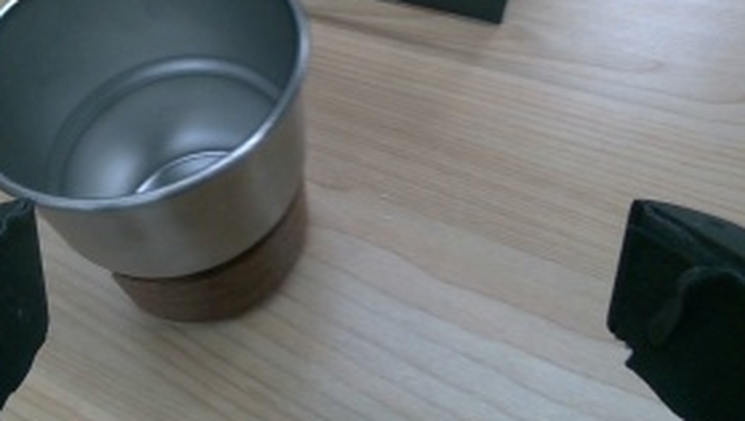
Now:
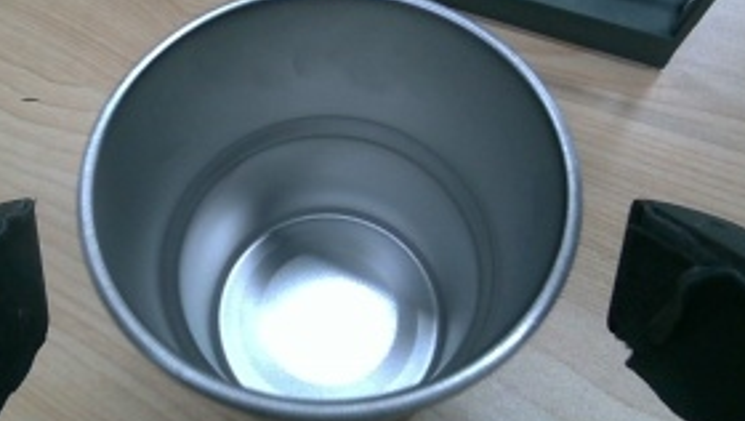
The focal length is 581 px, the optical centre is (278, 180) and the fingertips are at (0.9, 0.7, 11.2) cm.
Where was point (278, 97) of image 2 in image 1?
[139, 38]
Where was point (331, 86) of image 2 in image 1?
[178, 26]
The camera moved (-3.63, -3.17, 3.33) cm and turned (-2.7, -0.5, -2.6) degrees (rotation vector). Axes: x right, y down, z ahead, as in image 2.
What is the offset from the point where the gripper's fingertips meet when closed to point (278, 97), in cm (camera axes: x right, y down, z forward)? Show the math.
In image 1: (139, 38)
Lens distortion: small
Corrected for the turn = (139, 38) rotated by (2.7, 0.5, 2.6) degrees = (150, 3)
Shift in x = 150 - 278 = -128 px
Pixels from centre = 150 - 278 = -128 px
Depth = (focal length * move right - pixels from centre * move ahead) / shift = (581 * (-3.63) - (-128) * 3.33) / (-128) = (-2109.03 - (-426.24)) / (-128) = -1682.79 / (-128) = 13.1 cm
Right of the camera = (x - centre x) * depth / focal length = (278 - 278) * 13.1 / 581 = 0.0 cm
Down from the camera = (y - centre y) * depth / focal length = (97 - 180) * 13.1 / 581 = -1.9 cm
Offset = (right, down, depth) - fingertips = (0.0, -1.9, 13.1) - (0.9, 0.7, 11.2) = (-0.9, -2.6, 1.9) cm
Is that point where the fingertips would close? no
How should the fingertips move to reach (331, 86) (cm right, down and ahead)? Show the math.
In image 1: (178, 26)
Lens distortion: small
Corrected for the turn = (178, 26) rotated by (2.7, 0.5, 2.6) degrees = (190, -8)
Shift in x = 190 - 331 = -141 px
Pixels from centre = 190 - 278 = -88 px
Depth = (focal length * move right - pixels from centre * move ahead) / shift = (581 * (-3.63) - (-88) * 3.33) / (-141) = (-2109.03 - (-293.04)) / (-141) = -1815.99 / (-141) = 12.9 cm
Right of the camera = (x - centre x) * depth / focal length = (331 - 278) * 12.9 / 581 = 1.2 cm
Down from the camera = (y - centre y) * depth / focal length = (86 - 180) * 12.9 / 581 = -2.1 cm
Offset = (right, down, depth) - fingertips = (1.2, -2.1, 12.9) - (0.9, 0.7, 11.2) = (0.3, -2.8, 1.7) cm
Is that point where the fingertips would close? no
